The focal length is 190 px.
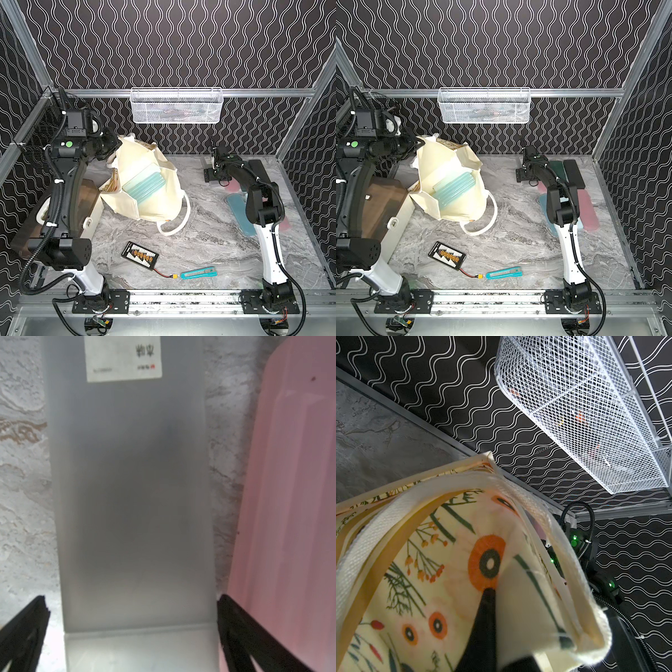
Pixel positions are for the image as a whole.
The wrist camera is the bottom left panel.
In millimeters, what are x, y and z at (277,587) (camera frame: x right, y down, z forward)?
(56, 41, 113)

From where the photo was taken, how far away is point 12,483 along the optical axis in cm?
9.0

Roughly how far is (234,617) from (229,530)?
0.132 ft

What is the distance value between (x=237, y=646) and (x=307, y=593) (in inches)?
1.97

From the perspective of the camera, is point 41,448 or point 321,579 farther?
point 321,579

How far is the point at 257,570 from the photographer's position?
4.42 inches

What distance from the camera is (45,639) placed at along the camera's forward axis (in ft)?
0.32

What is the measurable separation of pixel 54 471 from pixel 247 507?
0.343ft

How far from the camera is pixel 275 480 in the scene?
109mm

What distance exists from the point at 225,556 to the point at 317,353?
4.10 inches

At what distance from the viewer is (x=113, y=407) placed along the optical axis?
87 mm

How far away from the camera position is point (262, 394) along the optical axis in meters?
0.11

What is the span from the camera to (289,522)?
110 millimetres

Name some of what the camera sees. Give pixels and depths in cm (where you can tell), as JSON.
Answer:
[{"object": "frosted grey case", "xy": [129, 495]}, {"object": "white label", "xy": [124, 357], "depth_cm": 8.4}, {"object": "translucent pink case", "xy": [323, 510], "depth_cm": 11.2}]

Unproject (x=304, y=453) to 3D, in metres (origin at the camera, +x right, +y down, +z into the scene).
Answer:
(0.066, -0.024, 0.108)

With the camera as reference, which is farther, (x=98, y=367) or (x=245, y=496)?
(x=245, y=496)

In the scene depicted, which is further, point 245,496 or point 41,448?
point 245,496

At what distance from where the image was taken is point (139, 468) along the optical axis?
0.10 meters
